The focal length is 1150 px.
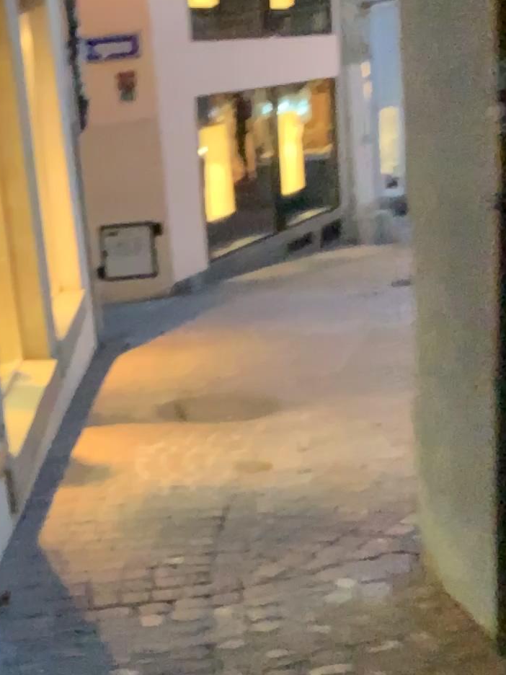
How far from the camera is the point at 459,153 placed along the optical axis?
294 centimetres

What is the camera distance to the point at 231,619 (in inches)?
131

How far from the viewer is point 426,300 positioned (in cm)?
320

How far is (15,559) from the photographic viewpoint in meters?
3.93

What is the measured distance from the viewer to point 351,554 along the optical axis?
3.75 metres
